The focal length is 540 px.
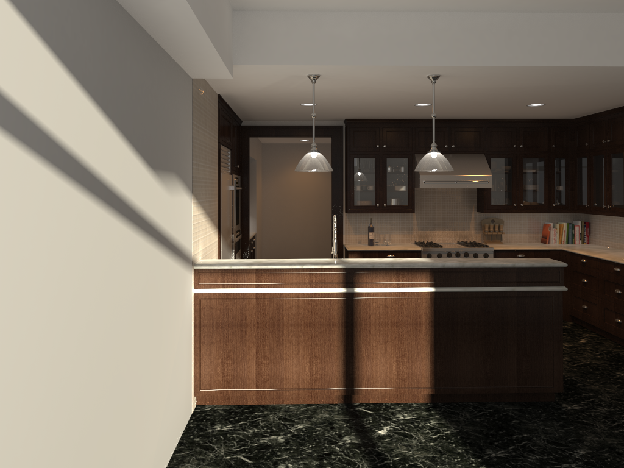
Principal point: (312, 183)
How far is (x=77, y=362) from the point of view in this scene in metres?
1.93

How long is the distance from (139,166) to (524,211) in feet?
19.1

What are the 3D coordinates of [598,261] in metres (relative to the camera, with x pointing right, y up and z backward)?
(3.22, -0.89, -6.06)

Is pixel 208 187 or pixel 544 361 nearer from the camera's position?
pixel 544 361

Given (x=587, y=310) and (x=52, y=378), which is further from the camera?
(x=587, y=310)

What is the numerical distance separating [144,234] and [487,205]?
17.9 ft

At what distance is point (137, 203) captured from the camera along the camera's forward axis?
265cm

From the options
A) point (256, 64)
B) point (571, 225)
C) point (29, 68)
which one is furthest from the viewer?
point (571, 225)

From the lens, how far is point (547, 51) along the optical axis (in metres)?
4.08

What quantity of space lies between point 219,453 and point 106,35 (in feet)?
8.53

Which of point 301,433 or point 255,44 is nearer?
point 301,433

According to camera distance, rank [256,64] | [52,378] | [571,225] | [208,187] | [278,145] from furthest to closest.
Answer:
1. [278,145]
2. [571,225]
3. [208,187]
4. [256,64]
5. [52,378]

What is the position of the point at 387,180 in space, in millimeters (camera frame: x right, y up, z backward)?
(1007, 33, -7144)

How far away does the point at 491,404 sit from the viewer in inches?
163

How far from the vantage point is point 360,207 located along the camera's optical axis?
7.12m

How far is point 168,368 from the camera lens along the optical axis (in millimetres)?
3276

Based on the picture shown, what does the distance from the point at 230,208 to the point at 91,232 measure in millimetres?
4095

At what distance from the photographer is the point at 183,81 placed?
370 cm

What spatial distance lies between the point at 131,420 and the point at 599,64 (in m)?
3.96

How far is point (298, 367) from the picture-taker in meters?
4.09

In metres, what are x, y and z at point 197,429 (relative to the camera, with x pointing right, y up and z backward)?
(-0.79, -1.71, -3.73)

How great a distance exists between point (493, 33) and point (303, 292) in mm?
2434

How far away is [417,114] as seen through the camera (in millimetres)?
6697
